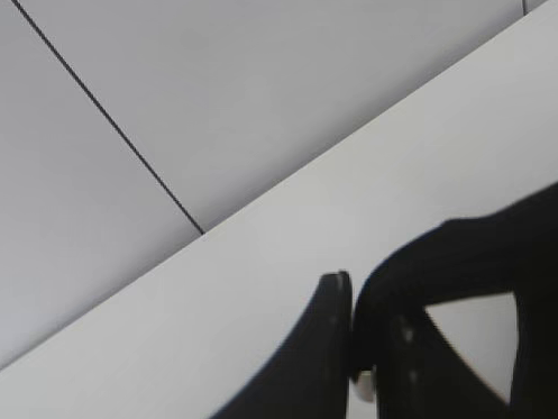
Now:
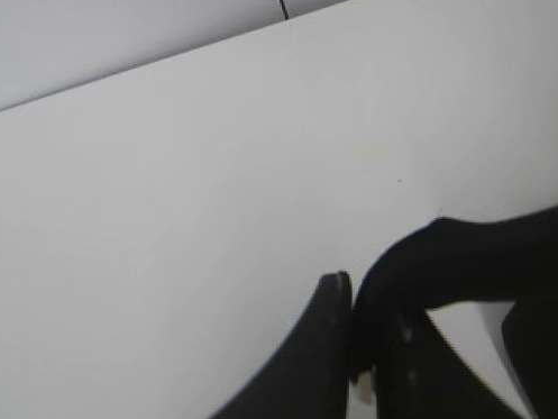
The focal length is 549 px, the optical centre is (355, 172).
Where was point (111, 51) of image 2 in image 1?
[20, 305]
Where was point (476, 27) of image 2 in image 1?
[355, 179]
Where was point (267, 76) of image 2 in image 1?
[175, 284]
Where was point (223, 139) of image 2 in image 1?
[142, 362]
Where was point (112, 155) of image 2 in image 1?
[34, 415]
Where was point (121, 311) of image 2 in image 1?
out of view
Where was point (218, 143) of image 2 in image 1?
[137, 368]
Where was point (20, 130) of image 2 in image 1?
out of view
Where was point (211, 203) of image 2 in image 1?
out of view
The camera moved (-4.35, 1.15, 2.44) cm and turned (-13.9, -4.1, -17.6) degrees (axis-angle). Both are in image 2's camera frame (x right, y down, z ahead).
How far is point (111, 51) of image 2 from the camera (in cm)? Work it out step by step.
Match in image 1: (20, 305)
Lens distortion: small
Without the rotation = (20, 305) rotated by (13.9, 4.1, 17.6) degrees = (70, 73)
Parallax in x = 70 - 111 = -41 px
Pixels from centre = 70 - 355 = -285 px
Depth = (focal length * move right - pixels from centre * move ahead) / parallax = (549 * (-4.35) - (-285) * 2.44) / (-41) = (-2388.15 - (-695.4)) / (-41) = -1692.75 / (-41) = 41.3 cm
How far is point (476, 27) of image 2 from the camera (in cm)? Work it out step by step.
Match in image 1: (355, 179)
Lens distortion: small
Without the rotation = (355, 179) rotated by (13.9, 4.1, 17.6) degrees = (413, 51)
Parallax in x = 413 - 476 = -63 px
Pixels from centre = 413 - 355 = 58 px
Depth = (focal length * move right - pixels from centre * move ahead) / parallax = (549 * (-4.35) - 58 * 2.44) / (-63) = (-2388.15 - 141.52) / (-63) = -2529.67 / (-63) = 40.2 cm
